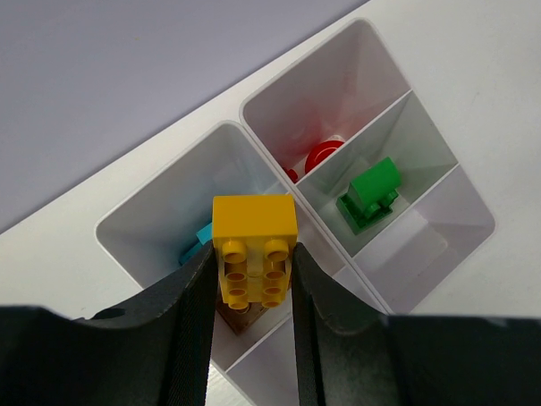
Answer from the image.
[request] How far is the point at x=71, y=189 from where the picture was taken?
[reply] 0.337 m
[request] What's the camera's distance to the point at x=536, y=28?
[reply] 0.338 m
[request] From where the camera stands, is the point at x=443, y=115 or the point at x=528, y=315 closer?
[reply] The point at x=528, y=315
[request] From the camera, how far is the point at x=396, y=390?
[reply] 0.035 m
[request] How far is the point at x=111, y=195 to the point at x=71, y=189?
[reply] 0.044 m
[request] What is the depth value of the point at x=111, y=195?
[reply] 0.329 m
